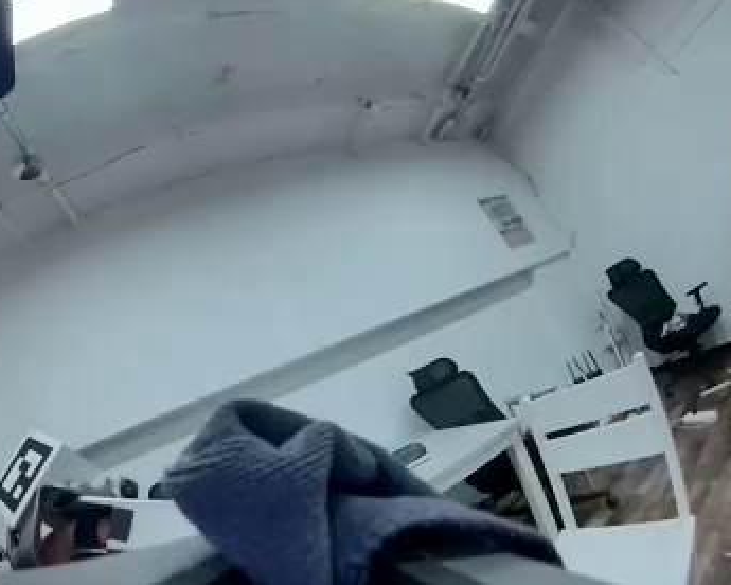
which one is more distant the surface at (384,132) or the surface at (102,155)
the surface at (384,132)
Determine the distance from the surface at (278,505) to the surface at (344,393). (in cm) Write numbers in words.
one hundred ninety-eight centimetres
What's the camera depth reading for the surface at (253,208) (cm)? Write numbers in words.
two hundred twenty-four centimetres
Going by depth from the camera, is the surface at (109,327) the nearer one relative to the surface at (278,505)?
nope
In this picture, how far from the camera is the surface at (344,393) (cm)? Write numbers in words.
one hundred ninety-five centimetres
